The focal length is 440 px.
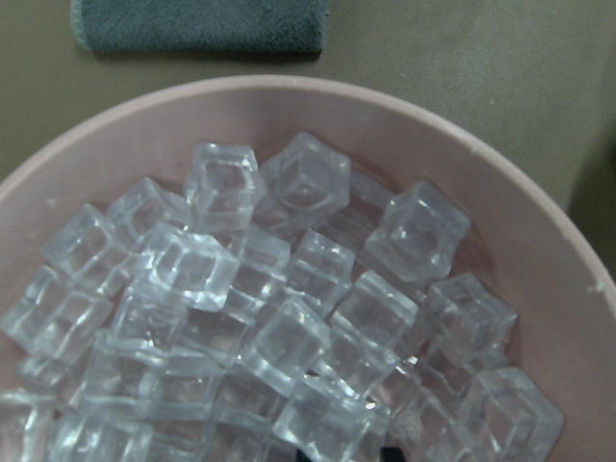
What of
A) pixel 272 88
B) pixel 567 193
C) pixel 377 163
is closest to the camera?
pixel 272 88

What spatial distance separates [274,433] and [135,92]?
0.567 ft

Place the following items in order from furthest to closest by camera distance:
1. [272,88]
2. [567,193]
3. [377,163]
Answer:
[567,193], [377,163], [272,88]

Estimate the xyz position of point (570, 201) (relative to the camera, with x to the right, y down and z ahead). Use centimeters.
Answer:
(12.4, -1.3, 21.1)

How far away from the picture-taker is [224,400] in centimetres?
16.5

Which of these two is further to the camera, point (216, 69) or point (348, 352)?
point (216, 69)

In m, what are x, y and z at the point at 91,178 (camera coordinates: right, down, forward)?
(-0.071, -0.017, 0.145)

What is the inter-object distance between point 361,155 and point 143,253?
0.276 feet

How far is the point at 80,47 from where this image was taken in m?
0.227

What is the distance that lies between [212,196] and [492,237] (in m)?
0.099

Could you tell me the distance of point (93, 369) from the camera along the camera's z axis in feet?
0.532

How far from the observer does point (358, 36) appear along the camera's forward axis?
0.221 meters

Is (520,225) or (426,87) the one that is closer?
(520,225)

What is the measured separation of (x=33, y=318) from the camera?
156 millimetres

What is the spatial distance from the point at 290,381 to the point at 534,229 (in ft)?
0.324

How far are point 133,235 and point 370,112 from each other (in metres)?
0.093

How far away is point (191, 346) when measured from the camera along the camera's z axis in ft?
0.547

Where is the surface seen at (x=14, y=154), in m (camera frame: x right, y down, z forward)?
(-0.149, -0.038, 0.224)

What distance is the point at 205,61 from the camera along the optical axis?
0.731 ft

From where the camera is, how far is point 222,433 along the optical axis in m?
0.166

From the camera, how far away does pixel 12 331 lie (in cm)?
15.2

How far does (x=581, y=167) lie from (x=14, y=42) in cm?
29.1
